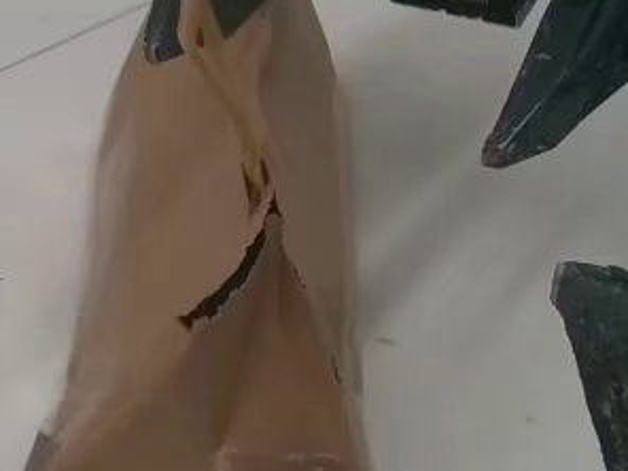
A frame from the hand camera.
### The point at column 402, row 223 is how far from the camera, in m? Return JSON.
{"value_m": 0.350}

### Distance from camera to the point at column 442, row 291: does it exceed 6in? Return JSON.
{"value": true}

